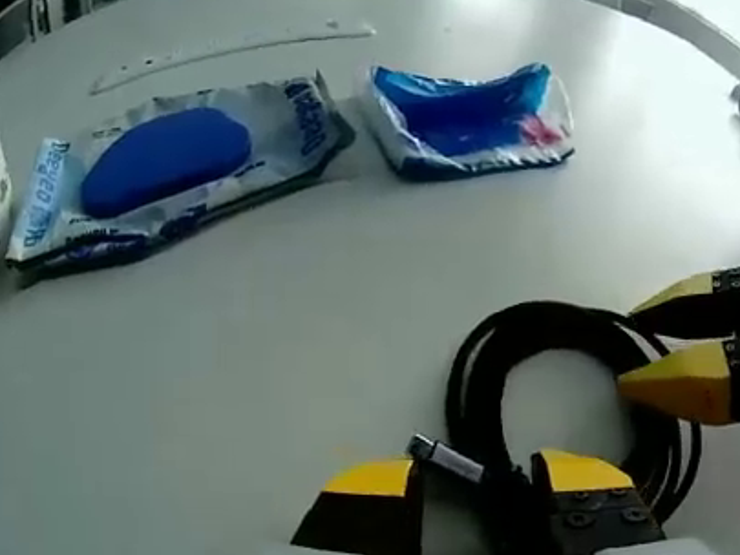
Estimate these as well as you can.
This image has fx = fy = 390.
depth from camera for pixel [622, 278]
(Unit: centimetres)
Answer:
17.5cm
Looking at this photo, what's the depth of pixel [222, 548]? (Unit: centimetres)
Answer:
10.1cm
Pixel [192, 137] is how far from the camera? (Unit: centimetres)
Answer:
20.3cm
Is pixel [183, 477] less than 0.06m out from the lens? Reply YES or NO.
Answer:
NO
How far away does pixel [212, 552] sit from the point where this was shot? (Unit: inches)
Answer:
3.9in
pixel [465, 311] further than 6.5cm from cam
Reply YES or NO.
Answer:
YES
